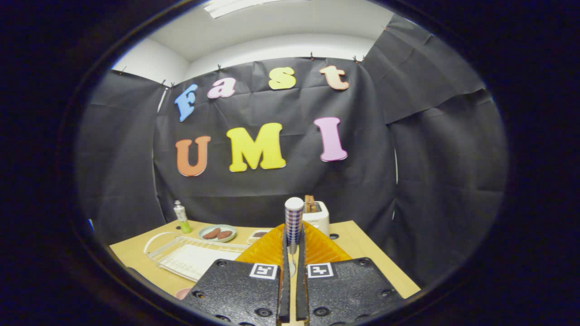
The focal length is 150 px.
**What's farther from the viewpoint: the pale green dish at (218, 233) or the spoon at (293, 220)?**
the pale green dish

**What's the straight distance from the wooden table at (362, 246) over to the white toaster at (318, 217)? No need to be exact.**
0.23 m

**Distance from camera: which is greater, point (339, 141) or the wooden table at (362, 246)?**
point (339, 141)

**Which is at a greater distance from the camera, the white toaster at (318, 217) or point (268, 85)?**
point (268, 85)

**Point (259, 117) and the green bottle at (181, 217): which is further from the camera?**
point (259, 117)

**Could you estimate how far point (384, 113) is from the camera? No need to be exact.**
0.81 m

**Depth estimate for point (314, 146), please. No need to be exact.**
0.83 m

